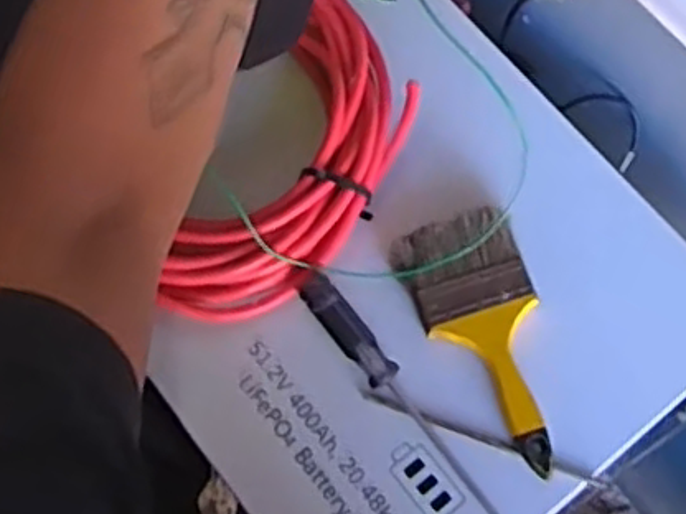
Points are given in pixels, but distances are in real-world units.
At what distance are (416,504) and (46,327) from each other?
0.44 m

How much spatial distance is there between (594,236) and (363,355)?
226 mm

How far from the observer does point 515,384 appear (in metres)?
0.71

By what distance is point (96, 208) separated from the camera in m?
0.38

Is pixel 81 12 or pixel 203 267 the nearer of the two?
pixel 81 12

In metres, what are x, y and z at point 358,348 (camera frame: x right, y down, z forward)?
(0.012, 0.071, 0.732)

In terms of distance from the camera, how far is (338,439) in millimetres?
726

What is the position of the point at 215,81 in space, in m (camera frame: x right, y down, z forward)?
(-0.054, -0.074, 0.404)

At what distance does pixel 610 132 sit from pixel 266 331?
37.0cm

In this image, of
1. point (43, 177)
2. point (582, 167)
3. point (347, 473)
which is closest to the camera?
point (43, 177)

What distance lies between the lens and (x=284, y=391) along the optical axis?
0.74m

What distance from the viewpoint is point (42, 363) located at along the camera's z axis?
327mm

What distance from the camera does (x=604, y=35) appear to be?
84.1 centimetres

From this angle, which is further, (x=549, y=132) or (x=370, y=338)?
(x=549, y=132)

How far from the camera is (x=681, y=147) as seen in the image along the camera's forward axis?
0.83 m

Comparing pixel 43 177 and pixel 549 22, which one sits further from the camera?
pixel 549 22

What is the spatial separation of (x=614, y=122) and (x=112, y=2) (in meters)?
0.60

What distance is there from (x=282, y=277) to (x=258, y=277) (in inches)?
0.78

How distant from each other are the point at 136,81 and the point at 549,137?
51.5 cm

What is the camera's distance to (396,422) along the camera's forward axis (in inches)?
28.62

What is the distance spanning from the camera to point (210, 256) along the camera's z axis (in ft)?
2.40

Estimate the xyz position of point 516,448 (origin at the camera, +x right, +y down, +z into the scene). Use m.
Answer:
(0.131, 0.144, 0.703)

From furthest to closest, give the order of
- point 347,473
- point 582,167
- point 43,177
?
1. point 582,167
2. point 347,473
3. point 43,177
